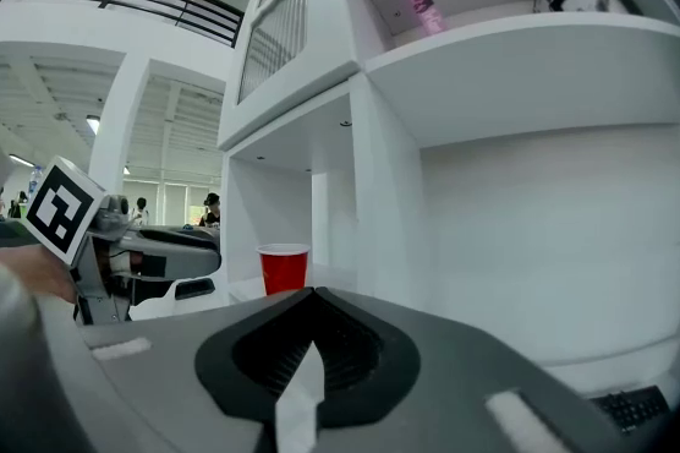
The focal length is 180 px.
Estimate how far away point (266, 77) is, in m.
0.234
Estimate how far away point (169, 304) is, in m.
0.509
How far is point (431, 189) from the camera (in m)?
0.336
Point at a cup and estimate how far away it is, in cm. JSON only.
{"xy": [285, 268], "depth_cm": 21.1}
